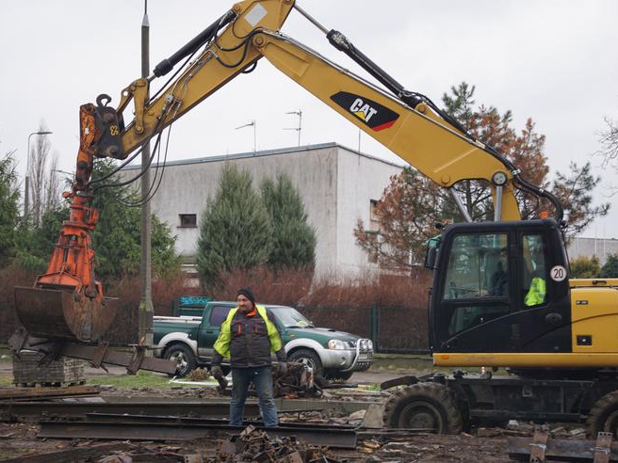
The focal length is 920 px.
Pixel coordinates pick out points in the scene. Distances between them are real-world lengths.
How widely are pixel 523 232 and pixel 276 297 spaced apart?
1825 cm

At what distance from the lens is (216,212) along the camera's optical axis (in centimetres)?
3478

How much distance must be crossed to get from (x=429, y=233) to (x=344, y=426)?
1906 cm

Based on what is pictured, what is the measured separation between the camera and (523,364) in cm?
1106

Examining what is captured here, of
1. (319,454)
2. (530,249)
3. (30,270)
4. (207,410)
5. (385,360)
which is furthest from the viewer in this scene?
(30,270)

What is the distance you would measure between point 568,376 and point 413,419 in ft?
6.45

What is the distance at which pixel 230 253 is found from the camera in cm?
3428

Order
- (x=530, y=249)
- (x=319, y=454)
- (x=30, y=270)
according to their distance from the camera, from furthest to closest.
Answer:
(x=30, y=270)
(x=530, y=249)
(x=319, y=454)

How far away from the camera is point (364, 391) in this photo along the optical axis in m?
17.5

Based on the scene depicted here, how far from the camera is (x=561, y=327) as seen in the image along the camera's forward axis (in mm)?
10938

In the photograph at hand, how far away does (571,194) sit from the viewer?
95.3 feet

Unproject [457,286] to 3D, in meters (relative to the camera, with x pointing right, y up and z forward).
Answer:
(1.82, -0.68, 11.29)

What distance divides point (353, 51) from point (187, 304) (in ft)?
56.5

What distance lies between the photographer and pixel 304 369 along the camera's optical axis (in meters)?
16.1

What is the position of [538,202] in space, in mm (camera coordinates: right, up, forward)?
(3015, 378, 12094)

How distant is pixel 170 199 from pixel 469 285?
116 feet

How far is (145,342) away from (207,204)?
13878 millimetres

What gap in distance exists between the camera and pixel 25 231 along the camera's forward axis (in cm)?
3656

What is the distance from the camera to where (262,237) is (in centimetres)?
3453

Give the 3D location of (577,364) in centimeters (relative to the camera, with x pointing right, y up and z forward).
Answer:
(320, -158, 1094)

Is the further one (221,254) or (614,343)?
(221,254)

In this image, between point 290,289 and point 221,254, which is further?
point 221,254

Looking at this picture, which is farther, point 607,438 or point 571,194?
point 571,194
